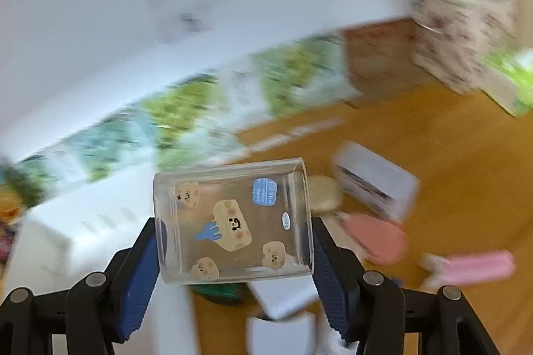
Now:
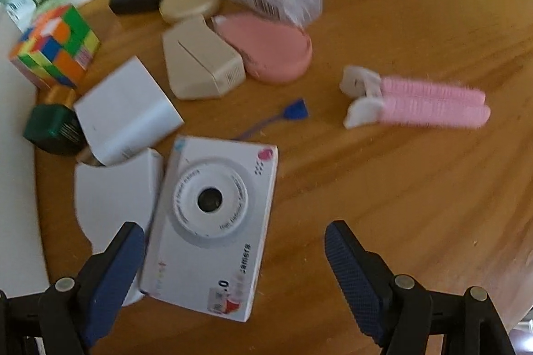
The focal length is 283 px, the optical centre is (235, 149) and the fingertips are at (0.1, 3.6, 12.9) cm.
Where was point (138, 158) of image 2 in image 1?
[301, 318]
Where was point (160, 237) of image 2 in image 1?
out of view
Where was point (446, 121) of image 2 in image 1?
[486, 278]
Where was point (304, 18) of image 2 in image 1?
[404, 218]
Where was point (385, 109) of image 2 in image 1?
[447, 280]
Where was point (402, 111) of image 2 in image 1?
[458, 280]
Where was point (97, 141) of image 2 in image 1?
[270, 305]
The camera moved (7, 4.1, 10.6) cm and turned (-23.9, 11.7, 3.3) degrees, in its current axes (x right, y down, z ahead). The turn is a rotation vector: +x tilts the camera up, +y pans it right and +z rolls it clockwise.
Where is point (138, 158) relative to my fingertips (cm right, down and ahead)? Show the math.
Same point in image 1: (301, 318)
Lens distortion: too large to triangulate
Estimated depth ≈ 15.5 cm
Right of the camera ≈ -5.6 cm
Down from the camera ≈ 0.5 cm
Offset = (right, down, depth) - fingertips = (-5.6, 0.5, 15.5) - (0.1, 3.6, 12.9) = (-5.7, -3.1, 2.6) cm
Would the fingertips close on that exact spot? no
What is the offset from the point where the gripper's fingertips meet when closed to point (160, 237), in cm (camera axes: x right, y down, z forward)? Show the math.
Same point in image 1: out of view, so can't triangulate
Estimated depth ≈ 14.0 cm
Right of the camera ≈ -4.0 cm
Down from the camera ≈ 4.6 cm
Offset = (right, down, depth) - fingertips = (-4.0, 4.6, 14.0) - (0.1, 3.6, 12.9) = (-4.1, 1.0, 1.1) cm
Would the fingertips close on that exact spot? maybe
